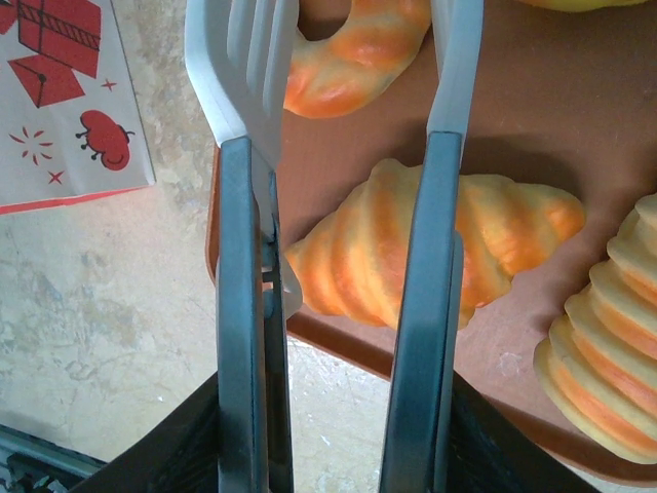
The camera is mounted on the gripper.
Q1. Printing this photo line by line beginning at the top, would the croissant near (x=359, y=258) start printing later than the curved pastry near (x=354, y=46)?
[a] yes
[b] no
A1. a

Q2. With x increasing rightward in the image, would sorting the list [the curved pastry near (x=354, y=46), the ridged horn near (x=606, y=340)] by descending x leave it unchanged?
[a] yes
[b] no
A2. b

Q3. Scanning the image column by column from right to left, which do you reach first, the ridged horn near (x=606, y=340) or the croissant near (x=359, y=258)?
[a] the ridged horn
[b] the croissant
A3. a

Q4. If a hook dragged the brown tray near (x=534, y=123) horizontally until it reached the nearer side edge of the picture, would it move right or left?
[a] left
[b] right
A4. b

